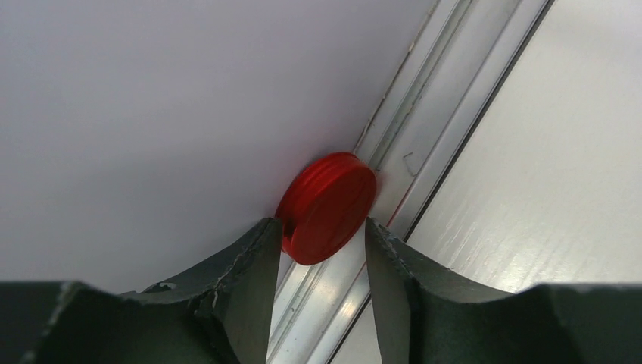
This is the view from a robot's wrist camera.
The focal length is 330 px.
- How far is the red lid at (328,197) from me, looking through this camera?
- Looks like 5.8 in.
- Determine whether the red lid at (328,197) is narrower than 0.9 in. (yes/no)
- no
